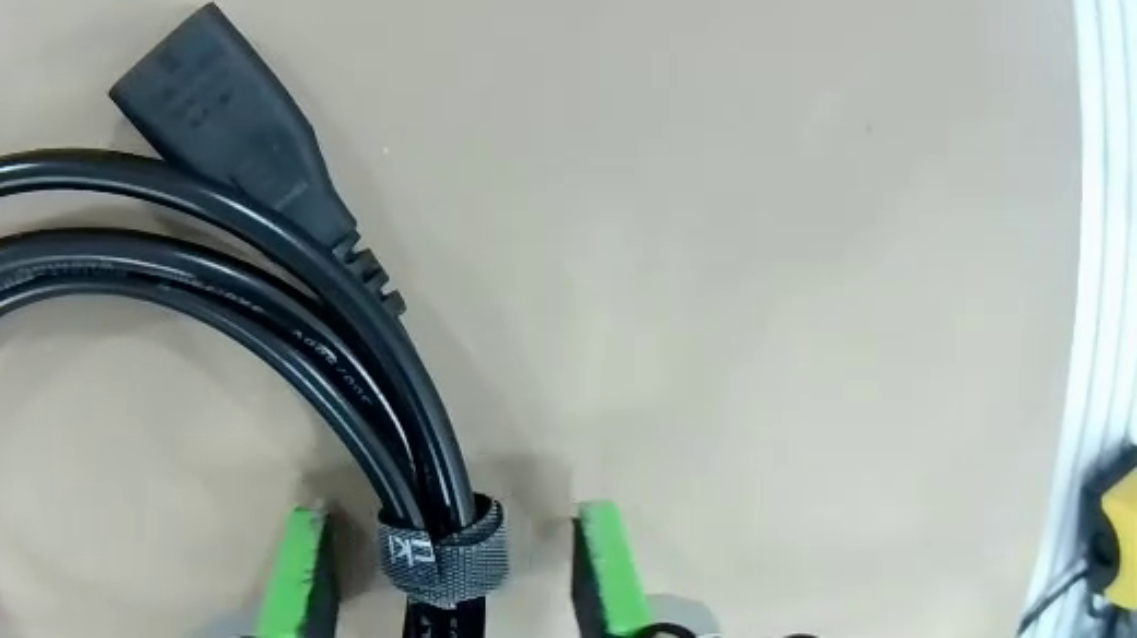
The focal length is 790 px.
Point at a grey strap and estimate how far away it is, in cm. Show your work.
Position in the image: (442, 556)
Opposite edges: (386, 574), (508, 539)
Span in pixels = √((508 − 386)² + (574 − 539)²) = 127 px
True span ≈ 2.2 cm
Depth = focal length × true span ÷ span in pixels = 790 × 2.2 ÷ 127 = 13.7 cm
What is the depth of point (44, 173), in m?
0.119
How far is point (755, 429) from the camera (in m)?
0.165
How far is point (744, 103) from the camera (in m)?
0.147
